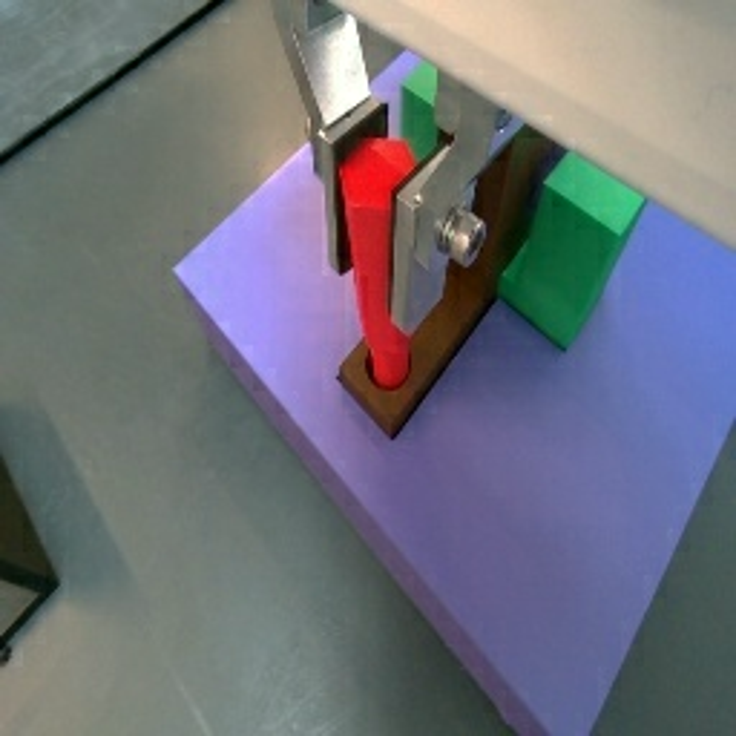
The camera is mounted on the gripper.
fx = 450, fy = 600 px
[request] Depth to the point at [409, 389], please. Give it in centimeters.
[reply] roughly 18.5 cm
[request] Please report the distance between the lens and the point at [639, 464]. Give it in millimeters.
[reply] roughly 176 mm
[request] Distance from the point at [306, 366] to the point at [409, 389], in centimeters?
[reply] roughly 4.9 cm
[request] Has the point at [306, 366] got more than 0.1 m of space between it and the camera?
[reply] yes
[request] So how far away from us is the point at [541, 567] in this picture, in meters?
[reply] roughly 0.164 m
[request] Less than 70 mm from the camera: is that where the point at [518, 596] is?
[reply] no
